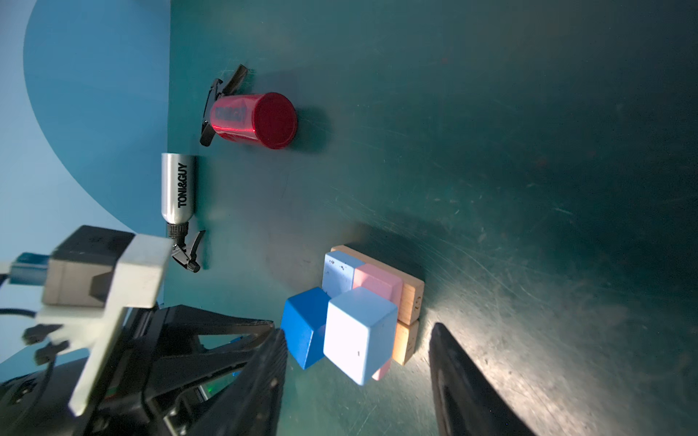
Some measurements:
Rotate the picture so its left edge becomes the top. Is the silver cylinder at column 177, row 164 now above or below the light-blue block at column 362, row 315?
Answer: above
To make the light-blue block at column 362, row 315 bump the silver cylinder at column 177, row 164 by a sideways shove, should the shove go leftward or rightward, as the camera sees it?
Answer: leftward
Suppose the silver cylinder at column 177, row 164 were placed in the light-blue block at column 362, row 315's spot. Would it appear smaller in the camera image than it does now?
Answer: no
